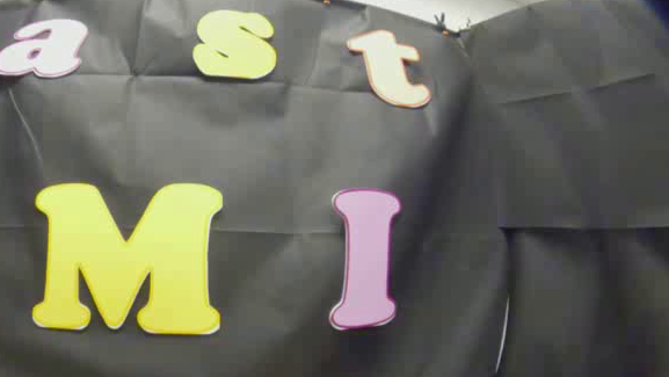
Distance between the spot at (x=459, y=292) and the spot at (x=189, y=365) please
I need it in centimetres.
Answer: 62.4 centimetres or so.
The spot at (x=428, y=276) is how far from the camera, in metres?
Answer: About 0.805 metres.
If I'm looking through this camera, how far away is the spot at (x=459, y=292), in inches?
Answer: Roughly 32.2 inches from the viewpoint.
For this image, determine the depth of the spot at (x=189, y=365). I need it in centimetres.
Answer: It's 55.6 centimetres away.
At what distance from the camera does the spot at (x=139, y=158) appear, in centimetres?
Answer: The spot at (x=139, y=158) sits about 64.8 centimetres away.
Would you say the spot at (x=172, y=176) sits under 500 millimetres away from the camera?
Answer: no
